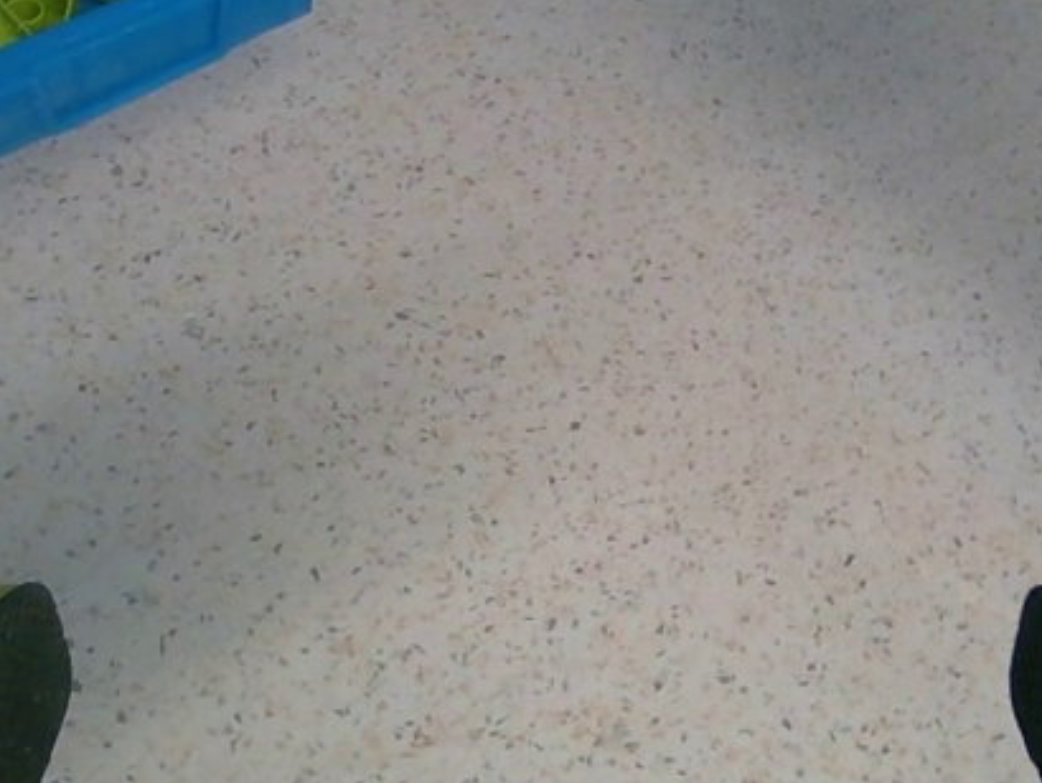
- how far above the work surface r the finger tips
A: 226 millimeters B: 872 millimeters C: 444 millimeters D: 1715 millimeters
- A
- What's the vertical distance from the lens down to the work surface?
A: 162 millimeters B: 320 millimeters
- B
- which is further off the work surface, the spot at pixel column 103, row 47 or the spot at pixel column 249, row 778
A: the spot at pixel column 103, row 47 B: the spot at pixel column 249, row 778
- A
